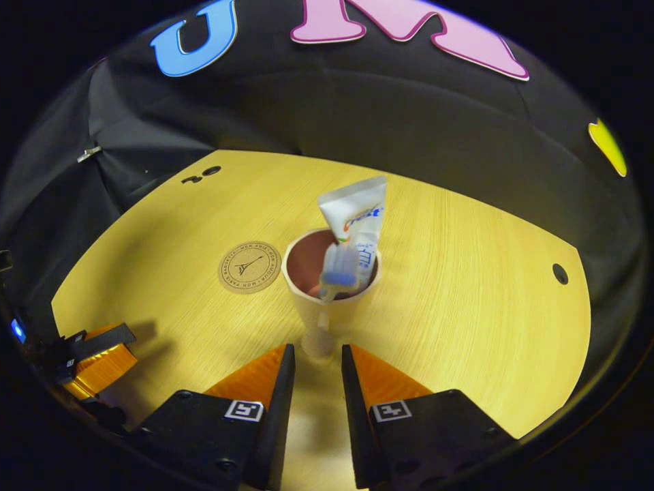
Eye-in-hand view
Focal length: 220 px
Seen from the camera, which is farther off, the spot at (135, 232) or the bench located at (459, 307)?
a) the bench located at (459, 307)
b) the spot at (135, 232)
b) the spot at (135, 232)

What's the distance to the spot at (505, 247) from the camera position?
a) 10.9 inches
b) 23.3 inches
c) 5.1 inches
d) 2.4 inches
a) 10.9 inches

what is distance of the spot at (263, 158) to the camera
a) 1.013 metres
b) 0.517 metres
b) 0.517 metres

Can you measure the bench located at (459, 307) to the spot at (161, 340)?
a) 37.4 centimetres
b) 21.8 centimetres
a) 37.4 centimetres

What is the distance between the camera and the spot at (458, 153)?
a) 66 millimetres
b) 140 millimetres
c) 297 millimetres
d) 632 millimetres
c) 297 millimetres

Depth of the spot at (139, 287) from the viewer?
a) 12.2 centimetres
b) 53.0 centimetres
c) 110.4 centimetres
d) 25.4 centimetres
d) 25.4 centimetres

